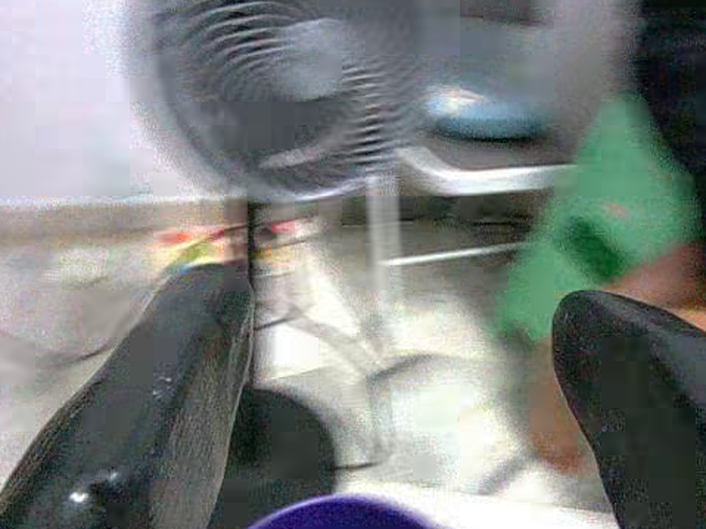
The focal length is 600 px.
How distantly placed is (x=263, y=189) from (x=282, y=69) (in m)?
0.10

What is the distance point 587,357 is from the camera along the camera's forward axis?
0.09 metres

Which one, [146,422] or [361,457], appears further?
[361,457]

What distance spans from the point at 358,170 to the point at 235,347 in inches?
19.02

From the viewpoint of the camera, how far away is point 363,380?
1111 millimetres

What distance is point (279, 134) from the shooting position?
20.76 inches

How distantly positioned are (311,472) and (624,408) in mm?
894

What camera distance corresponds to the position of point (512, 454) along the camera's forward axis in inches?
40.46

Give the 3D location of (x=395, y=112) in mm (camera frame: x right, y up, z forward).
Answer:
(40, 140, 550)

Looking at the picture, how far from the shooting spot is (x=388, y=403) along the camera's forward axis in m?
1.08

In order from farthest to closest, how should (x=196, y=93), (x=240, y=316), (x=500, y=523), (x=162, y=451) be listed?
1. (x=500, y=523)
2. (x=196, y=93)
3. (x=240, y=316)
4. (x=162, y=451)

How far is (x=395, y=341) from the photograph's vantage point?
1.21 meters

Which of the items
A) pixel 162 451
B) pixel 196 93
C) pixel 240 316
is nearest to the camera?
pixel 162 451

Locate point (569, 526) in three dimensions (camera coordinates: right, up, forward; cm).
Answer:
(34.5, -41.8, 93.4)

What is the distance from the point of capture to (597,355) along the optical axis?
88 mm

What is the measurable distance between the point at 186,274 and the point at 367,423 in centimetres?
98.2

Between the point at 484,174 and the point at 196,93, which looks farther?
the point at 484,174

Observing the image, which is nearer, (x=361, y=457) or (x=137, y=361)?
(x=137, y=361)

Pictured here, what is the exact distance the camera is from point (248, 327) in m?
0.10

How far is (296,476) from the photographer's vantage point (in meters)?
0.90

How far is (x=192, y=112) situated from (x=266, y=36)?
9.1 cm

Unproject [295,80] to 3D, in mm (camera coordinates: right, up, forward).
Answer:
(-48, 156, 506)
